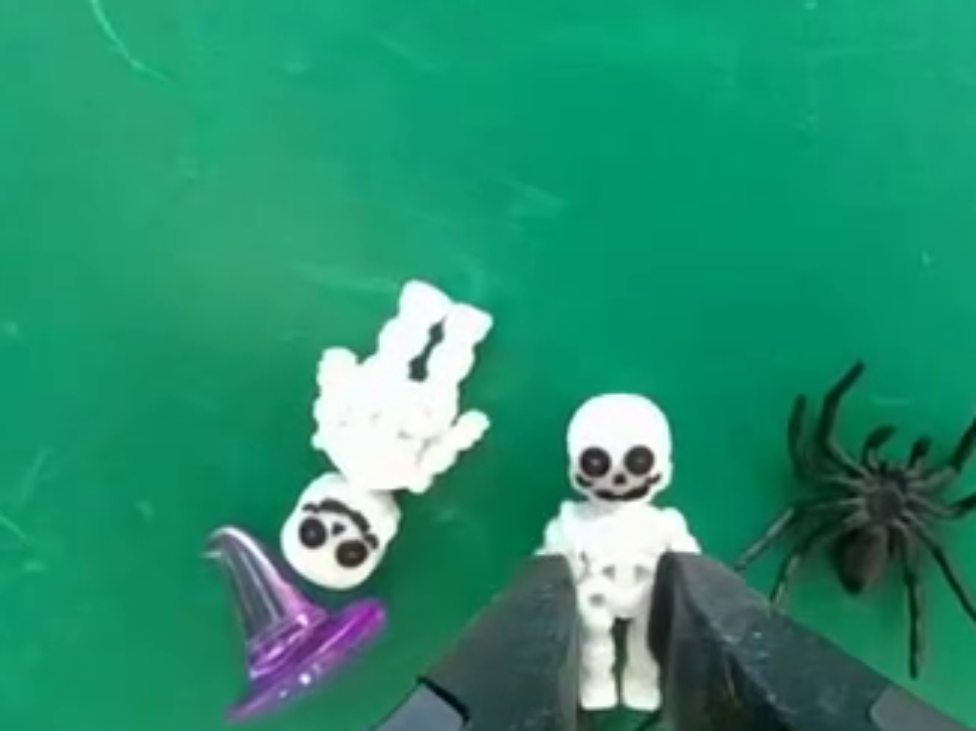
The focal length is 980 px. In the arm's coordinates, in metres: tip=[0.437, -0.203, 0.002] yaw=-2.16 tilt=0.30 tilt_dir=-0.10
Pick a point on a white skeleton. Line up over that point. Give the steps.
White skeleton: at (616, 526)
Going straight down, the gripper lands at: (639, 613)
Error right in the image ≈ -0.003 m
Error up in the image ≈ 0.010 m
Image right, in the arm's axes = (cos(yaw), sin(yaw)) = (cos(-2.16), sin(-2.16)) = (-0.556, -0.831)
Image up, in the arm's axes = (-sin(yaw), cos(yaw)) = (0.831, -0.556)
Move = error right × image right + error up × image up = -0.003 × (-0.556, -0.831) + 0.010 × (0.831, -0.556) = (0.010, -0.003) m
New position = tip + move = (0.437, -0.203) + (0.010, -0.003) = (0.447, -0.206) m
Length of the move = √(0.010² + (-0.003)²) = 0.010 m
Lined up before the move (within 0.02 m)? 0.010 < 0.02, so yes
